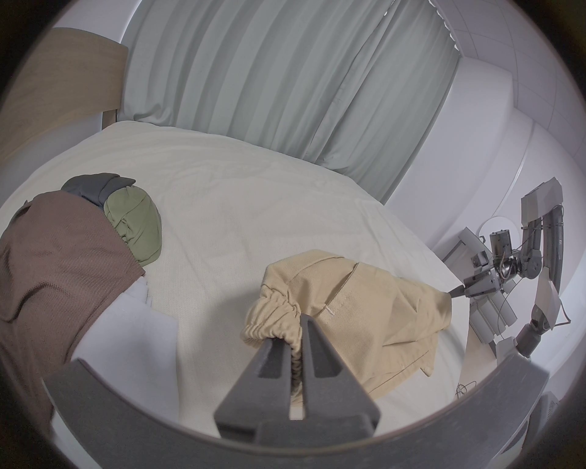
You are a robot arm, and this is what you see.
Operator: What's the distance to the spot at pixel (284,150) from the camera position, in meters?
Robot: 1.169 meters
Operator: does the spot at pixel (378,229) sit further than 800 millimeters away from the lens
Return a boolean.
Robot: false
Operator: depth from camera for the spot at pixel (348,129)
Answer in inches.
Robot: 45.1 inches
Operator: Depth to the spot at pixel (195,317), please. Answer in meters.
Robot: 0.147 meters
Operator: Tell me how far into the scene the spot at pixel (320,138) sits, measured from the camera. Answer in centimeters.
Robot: 113.4 centimeters
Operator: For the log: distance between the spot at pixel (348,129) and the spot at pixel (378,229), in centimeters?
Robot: 103.4 centimeters
